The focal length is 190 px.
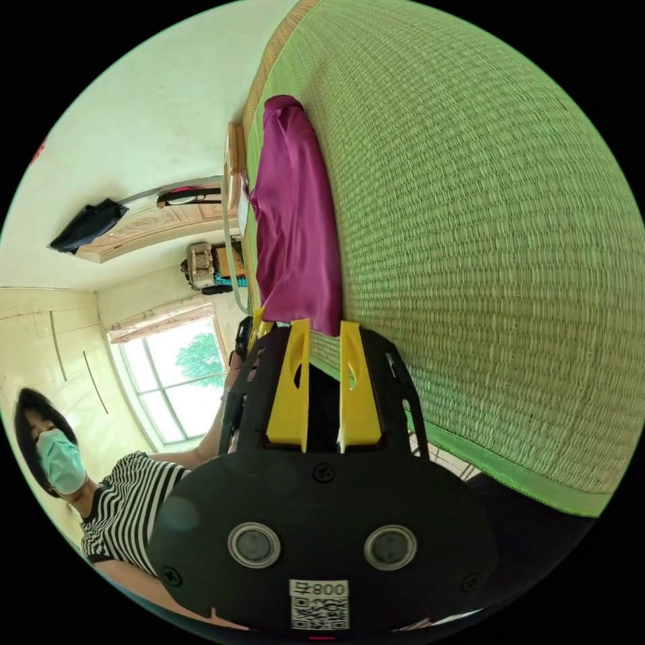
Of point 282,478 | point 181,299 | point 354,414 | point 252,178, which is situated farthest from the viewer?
point 181,299

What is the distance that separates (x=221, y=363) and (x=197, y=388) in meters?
0.610

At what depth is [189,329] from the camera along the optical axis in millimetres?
2387

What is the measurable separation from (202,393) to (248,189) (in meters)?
3.112

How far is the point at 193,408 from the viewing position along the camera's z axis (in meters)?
2.599

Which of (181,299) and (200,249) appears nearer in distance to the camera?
(200,249)

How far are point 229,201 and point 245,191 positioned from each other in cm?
23.2

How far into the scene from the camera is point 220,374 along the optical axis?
2694 mm

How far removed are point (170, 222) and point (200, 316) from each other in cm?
142.6

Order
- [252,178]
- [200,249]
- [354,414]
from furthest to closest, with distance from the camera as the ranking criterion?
[200,249] → [252,178] → [354,414]

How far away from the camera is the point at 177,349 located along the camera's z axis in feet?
7.742

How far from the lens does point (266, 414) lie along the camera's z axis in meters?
0.066

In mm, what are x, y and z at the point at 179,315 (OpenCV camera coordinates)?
(-1980, -173, 2197)

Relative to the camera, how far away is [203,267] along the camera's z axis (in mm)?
1755

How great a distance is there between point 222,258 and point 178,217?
77.1 cm

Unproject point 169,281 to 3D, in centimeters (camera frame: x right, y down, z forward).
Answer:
(-210.7, -64.2, 208.3)

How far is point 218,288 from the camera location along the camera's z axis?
2239 mm

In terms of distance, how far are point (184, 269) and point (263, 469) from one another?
2554mm

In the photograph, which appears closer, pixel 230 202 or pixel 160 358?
pixel 230 202

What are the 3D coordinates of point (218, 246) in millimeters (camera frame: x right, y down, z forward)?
(-1245, -989, 1984)

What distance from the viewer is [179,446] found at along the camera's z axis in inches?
97.45

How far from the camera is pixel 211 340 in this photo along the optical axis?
100.55 inches

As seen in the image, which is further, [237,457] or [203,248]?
[203,248]
